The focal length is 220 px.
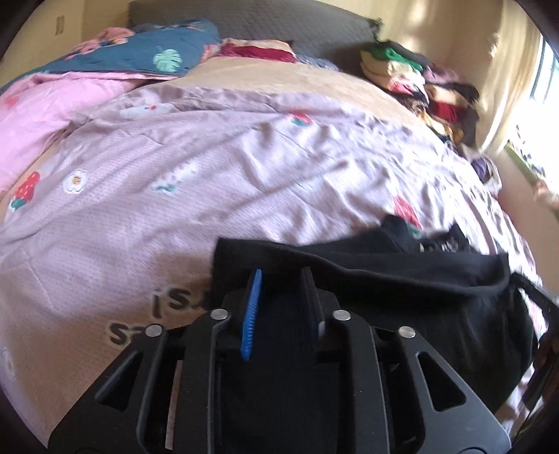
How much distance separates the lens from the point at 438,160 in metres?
0.440

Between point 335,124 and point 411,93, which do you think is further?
point 411,93

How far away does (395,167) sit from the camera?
13.34 inches

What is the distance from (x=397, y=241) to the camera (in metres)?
0.190

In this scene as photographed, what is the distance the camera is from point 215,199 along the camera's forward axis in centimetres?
20.1

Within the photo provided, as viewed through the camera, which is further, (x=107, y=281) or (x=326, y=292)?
(x=107, y=281)

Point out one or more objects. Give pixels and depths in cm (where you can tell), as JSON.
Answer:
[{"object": "black garment", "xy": [401, 275]}, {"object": "pink strawberry-print bed cover", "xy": [210, 182], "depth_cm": 21.4}]

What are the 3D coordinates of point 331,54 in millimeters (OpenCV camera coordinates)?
(420, -1340, 1294)

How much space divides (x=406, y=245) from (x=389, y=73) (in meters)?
1.468

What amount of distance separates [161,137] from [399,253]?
1.084 feet

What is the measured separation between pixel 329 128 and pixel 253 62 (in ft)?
2.872

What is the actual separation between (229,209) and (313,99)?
315 mm

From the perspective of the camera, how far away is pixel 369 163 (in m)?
0.314

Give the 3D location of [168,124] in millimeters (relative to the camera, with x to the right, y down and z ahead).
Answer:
(-172, -153, 279)

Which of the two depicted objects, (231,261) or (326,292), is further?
(231,261)

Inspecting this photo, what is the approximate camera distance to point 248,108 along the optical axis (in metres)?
0.340

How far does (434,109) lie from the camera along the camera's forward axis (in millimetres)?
1104

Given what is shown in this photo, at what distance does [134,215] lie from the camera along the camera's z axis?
6.54 inches
